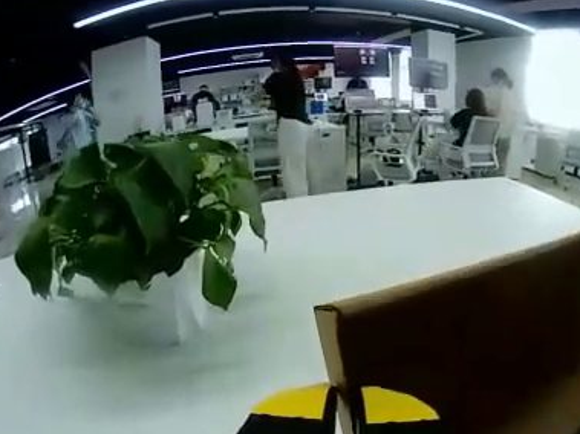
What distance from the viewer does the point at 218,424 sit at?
302mm

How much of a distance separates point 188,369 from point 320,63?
20.330ft

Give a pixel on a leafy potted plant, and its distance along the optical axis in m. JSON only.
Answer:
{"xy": [140, 213], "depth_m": 0.290}

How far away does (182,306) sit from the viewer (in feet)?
1.385

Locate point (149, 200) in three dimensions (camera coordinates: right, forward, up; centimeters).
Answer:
(-14.2, 30.2, 1.7)

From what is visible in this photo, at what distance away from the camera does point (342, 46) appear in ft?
9.282

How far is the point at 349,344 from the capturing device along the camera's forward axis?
10.1 centimetres

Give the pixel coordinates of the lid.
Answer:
[499,344]

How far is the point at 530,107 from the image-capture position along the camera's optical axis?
3755 millimetres

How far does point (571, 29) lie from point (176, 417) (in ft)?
18.842

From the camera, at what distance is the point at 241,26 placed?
5.160 metres

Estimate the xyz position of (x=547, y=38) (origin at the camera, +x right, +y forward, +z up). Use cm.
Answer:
(379.5, 324.7, 294.5)

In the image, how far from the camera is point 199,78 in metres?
5.743

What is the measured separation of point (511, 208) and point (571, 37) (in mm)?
4774

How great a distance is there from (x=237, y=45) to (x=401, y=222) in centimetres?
598.6

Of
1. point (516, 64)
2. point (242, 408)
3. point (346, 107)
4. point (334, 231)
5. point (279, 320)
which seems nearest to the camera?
point (242, 408)

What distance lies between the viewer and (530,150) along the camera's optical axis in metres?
3.574

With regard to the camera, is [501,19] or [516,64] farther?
[516,64]

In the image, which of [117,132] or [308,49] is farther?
[308,49]
